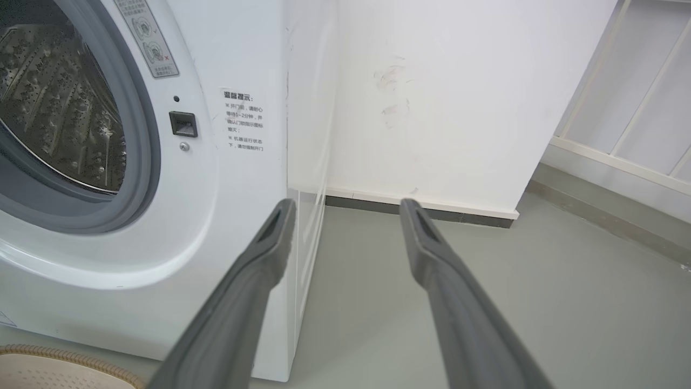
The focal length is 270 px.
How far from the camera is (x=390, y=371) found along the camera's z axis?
1.721ft

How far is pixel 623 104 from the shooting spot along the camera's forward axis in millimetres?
1068

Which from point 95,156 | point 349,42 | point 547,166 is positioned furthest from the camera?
point 547,166

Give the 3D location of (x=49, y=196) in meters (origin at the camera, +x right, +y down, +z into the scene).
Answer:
(-0.409, 0.008, 0.349)

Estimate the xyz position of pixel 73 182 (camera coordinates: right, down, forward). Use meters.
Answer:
(-0.422, -0.013, 0.396)

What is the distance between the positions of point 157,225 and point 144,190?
0.169 feet

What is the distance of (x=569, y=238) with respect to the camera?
95.2 cm

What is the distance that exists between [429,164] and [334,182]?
12.95 inches

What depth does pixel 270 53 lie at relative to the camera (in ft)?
0.622

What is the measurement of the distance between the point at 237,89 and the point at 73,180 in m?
0.396

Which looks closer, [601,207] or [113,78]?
[113,78]

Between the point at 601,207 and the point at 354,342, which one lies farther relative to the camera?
the point at 601,207

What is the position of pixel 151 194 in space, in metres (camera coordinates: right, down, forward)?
(-0.213, 0.004, 0.290)

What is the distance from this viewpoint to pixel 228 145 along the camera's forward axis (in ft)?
0.748

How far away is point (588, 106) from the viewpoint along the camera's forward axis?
1151 mm

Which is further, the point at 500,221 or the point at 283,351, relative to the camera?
the point at 500,221

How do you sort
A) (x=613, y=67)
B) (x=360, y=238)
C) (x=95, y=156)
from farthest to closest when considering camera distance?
(x=613, y=67)
(x=360, y=238)
(x=95, y=156)

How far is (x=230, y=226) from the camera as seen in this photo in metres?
0.276

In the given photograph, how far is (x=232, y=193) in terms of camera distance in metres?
0.254

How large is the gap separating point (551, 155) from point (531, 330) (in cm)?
106.7

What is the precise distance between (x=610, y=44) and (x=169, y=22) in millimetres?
1555

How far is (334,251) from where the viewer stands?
80.3 centimetres

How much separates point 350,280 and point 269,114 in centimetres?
58.8
